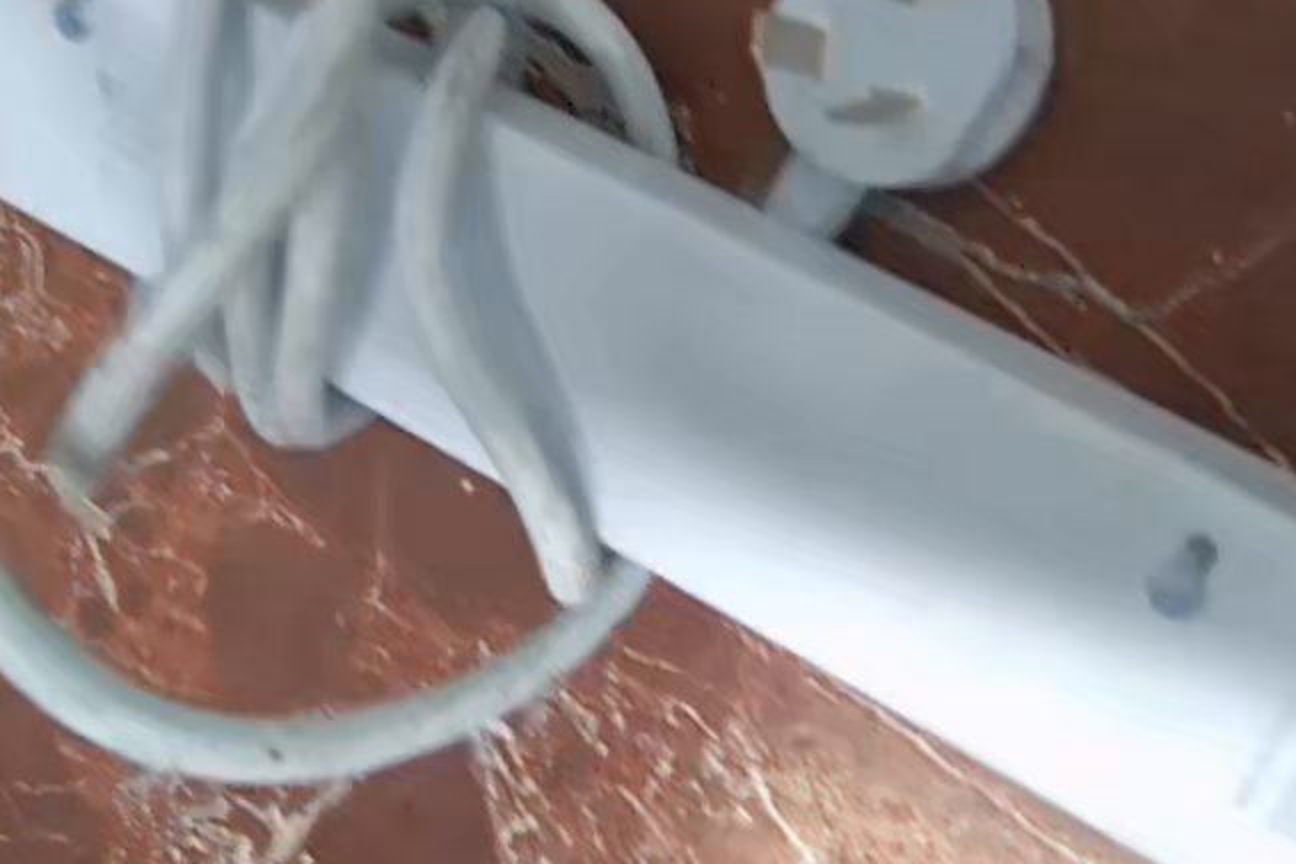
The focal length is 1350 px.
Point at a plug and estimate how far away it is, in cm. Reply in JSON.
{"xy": [909, 23], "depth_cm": 17.5}
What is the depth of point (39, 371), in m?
0.267
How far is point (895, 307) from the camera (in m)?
0.165
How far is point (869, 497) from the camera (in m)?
0.163
